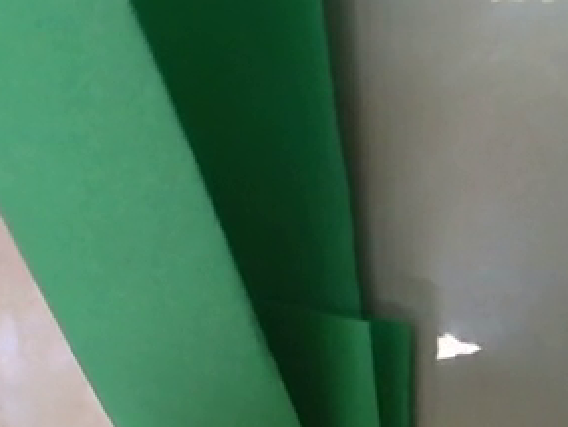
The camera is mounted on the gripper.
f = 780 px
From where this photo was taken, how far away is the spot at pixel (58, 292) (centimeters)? 8.9 centimeters
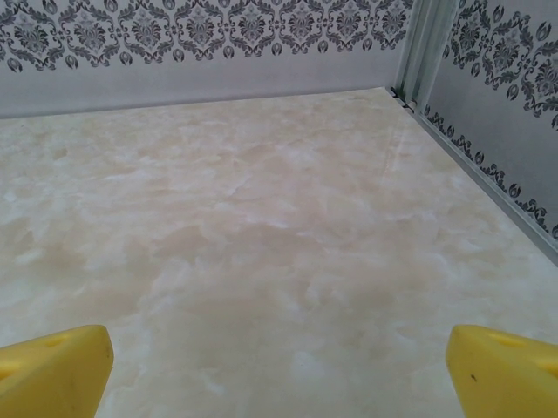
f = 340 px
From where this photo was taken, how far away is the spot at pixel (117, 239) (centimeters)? 23.7 centimeters
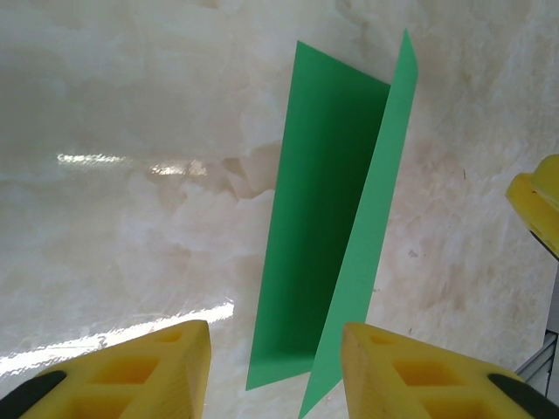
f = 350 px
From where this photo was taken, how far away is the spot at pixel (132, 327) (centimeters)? 14.7 centimeters
